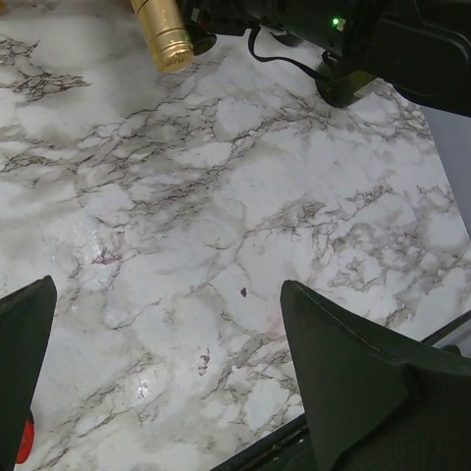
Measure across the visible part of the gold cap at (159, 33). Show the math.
True span ≈ 2.5 cm
Opposite edges: (146, 39), (182, 25)
Span in the image = √((182 - 146)² + (39 - 25)²) = 39 px
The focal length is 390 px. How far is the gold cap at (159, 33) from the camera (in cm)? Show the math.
Distance from the camera = focal length · true span / span in the image = 390 · 2.5 / 39 = 25.0 cm
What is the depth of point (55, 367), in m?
0.30
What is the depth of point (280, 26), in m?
0.28
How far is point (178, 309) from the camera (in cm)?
36.2
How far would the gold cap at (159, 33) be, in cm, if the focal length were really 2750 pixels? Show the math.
Distance from the camera = focal length · true span / span in the image = 2750 · 2.5 / 39 = 176.3 cm
